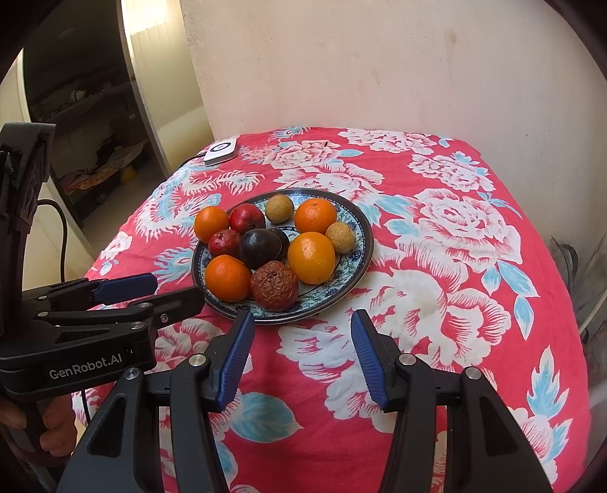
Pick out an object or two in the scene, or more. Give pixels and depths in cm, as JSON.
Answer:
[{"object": "blue patterned plate", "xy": [362, 235], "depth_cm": 18.0}, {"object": "wrinkled brown fruit", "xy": [273, 284], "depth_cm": 13.5}]

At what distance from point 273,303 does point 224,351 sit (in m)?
0.06

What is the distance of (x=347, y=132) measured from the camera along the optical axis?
1.293ft

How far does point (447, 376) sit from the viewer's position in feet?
0.23

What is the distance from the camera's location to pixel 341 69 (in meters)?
0.32

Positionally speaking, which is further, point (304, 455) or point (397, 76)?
point (397, 76)

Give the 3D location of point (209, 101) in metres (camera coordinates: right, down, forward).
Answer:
(-0.213, -0.342, 0.408)

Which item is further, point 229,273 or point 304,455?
point 229,273

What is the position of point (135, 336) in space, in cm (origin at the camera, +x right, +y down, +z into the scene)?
(-6.9, 3.3, 7.3)

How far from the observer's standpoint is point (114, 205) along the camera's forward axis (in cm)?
175.6

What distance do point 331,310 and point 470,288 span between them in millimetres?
107

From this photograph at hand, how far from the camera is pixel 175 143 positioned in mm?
1286

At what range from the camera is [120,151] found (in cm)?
209.4

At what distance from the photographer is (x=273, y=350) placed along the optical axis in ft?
0.45

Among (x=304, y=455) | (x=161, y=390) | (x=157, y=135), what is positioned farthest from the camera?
(x=157, y=135)

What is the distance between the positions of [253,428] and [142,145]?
125.86 inches

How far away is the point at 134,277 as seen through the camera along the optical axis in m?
0.15

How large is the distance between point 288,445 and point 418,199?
0.25 meters
